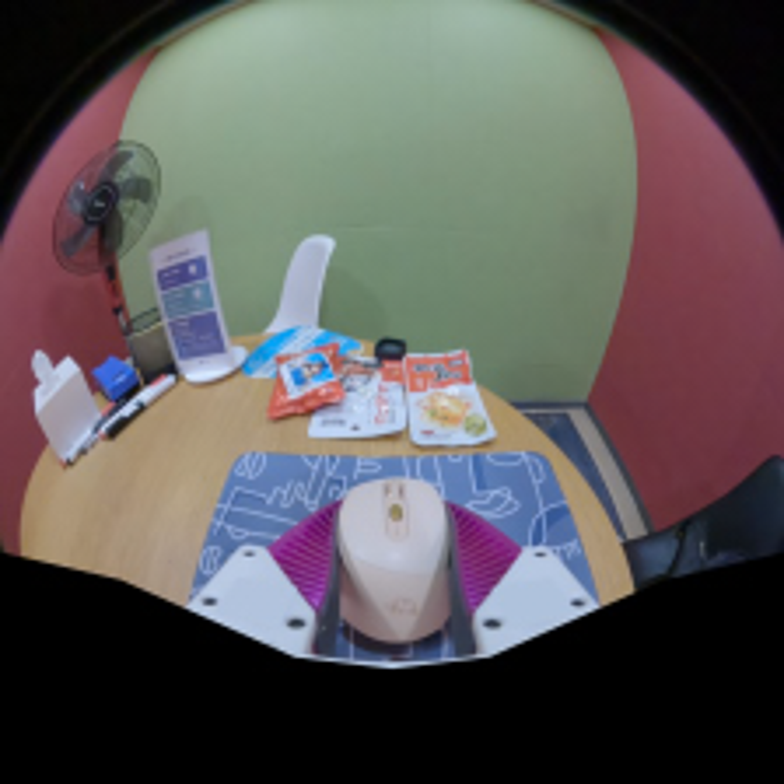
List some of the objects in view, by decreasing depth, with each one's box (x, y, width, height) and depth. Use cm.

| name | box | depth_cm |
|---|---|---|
| white plastic chair | [262, 234, 74, 98] | 78.1 |
| blue plastic packet | [242, 326, 118, 52] | 46.4 |
| white orange food packet | [308, 357, 98, 81] | 32.8 |
| white orange food packet | [402, 350, 95, 94] | 32.7 |
| orange snack packet | [266, 343, 80, 77] | 32.4 |
| white sign stand | [150, 231, 98, 154] | 31.2 |
| blue patterned mat | [189, 452, 409, 210] | 23.3 |

